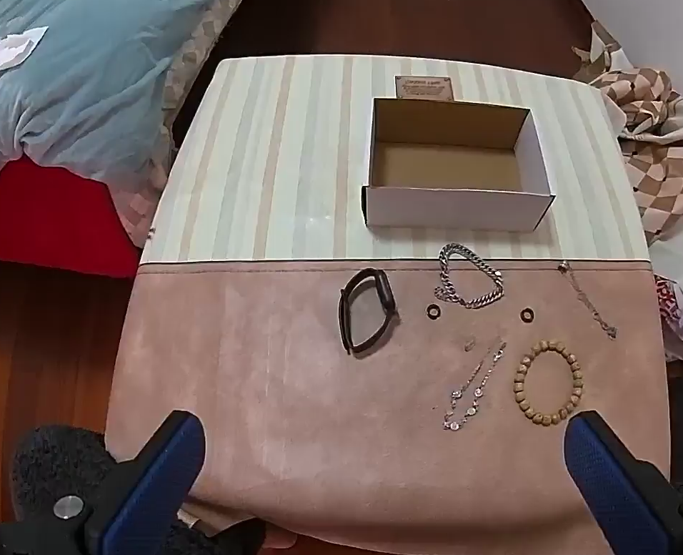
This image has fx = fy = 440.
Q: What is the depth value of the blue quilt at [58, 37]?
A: Around 421 mm
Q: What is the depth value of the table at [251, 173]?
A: Around 488 mm
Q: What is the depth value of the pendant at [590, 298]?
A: Around 398 mm
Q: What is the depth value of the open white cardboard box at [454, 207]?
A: Around 403 mm
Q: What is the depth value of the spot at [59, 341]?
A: Around 887 mm
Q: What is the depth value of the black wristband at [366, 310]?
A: Around 412 mm
